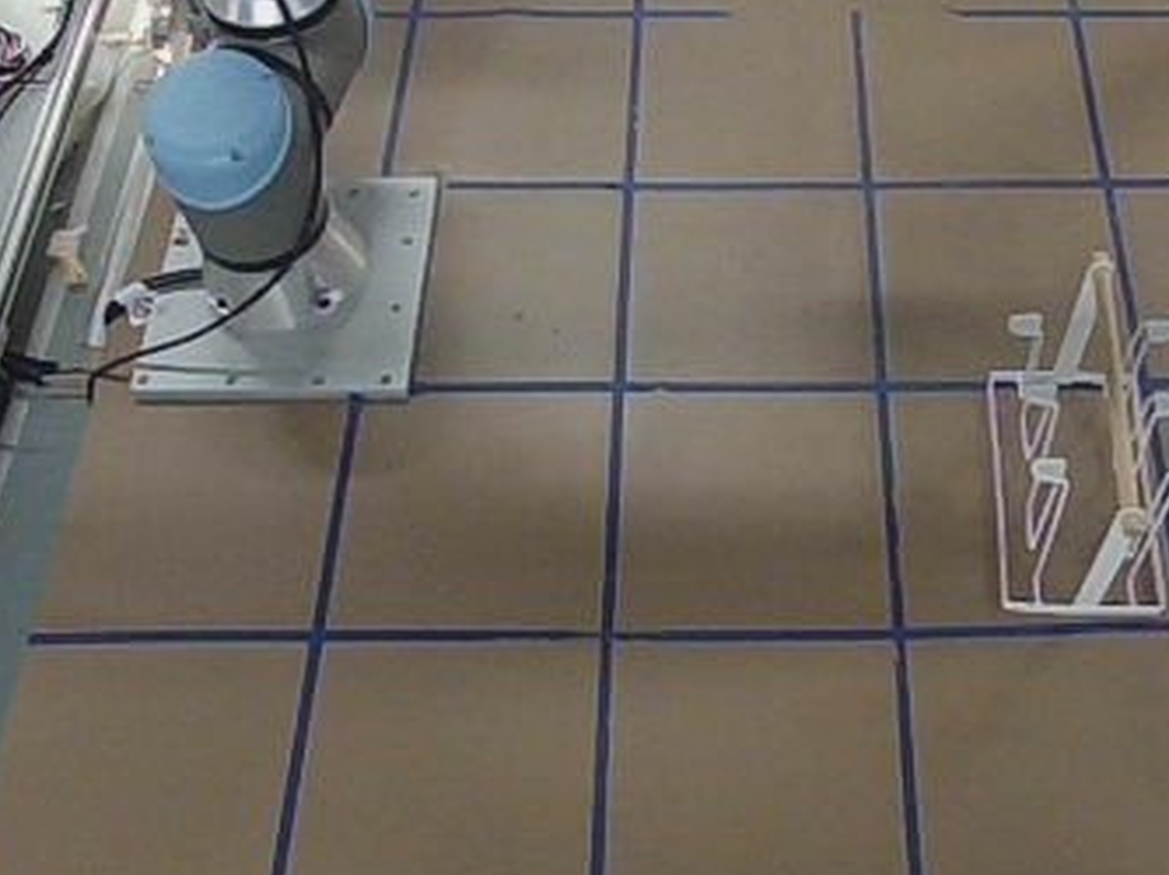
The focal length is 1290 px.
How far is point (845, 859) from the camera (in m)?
0.975
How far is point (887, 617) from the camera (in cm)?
106.9
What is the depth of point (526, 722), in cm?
102.8
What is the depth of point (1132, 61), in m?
1.388
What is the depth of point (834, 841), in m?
0.982
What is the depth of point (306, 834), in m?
0.984
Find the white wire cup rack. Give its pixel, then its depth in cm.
(1079, 509), 111.7 cm
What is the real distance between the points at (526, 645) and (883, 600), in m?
0.298
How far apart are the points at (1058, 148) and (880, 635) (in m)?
0.569
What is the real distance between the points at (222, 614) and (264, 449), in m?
0.159
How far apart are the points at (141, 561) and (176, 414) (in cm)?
14.6
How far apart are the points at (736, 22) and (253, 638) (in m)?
0.817
